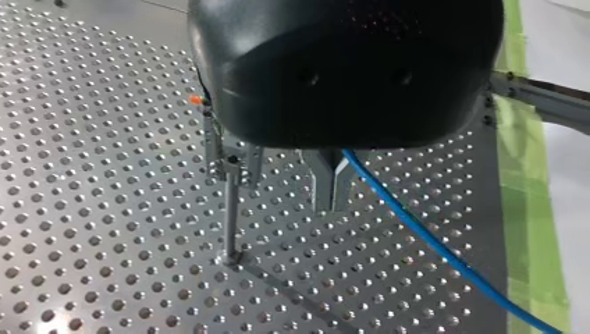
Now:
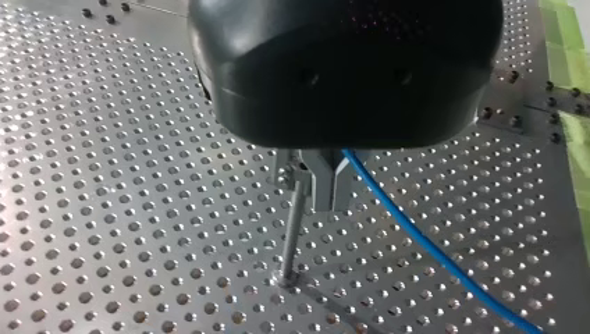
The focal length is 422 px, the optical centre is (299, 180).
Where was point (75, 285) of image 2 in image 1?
[28, 270]
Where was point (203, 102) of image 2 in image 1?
[152, 87]
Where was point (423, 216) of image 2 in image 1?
[360, 196]
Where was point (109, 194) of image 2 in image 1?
[59, 181]
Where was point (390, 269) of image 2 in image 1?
[326, 245]
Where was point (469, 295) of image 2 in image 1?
[396, 267]
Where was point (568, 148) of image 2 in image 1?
[498, 130]
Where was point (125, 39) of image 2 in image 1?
[73, 22]
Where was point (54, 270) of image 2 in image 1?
[7, 256]
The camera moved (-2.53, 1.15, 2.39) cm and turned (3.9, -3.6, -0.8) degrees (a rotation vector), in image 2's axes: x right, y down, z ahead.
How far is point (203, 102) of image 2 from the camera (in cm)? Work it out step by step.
Same point in image 1: (152, 87)
Lens distortion: small
With the camera's turn undone = (152, 87) rotated by (-3.9, 3.6, 0.8) degrees = (184, 116)
Parallax in x = 184 - 203 = -19 px
Pixels from centre = 184 - 299 = -115 px
Depth = (focal length * move right - pixels from centre * move ahead) / parallax = (422 * (-2.53) - (-115) * 2.39) / (-19) = (-1067.66 - (-274.85)) / (-19) = -792.81 / (-19) = 41.7 cm
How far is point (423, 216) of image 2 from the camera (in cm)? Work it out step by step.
Same point in image 1: (360, 196)
Lens distortion: small
With the camera's turn undone = (360, 196) rotated by (-3.9, 3.6, 0.8) degrees = (387, 226)
Parallax in x = 387 - 423 = -36 px
Pixels from centre = 387 - 299 = 88 px
Depth = (focal length * move right - pixels from centre * move ahead) / parallax = (422 * (-2.53) - 88 * 2.39) / (-36) = (-1067.66 - 210.32) / (-36) = -1277.98 / (-36) = 35.5 cm
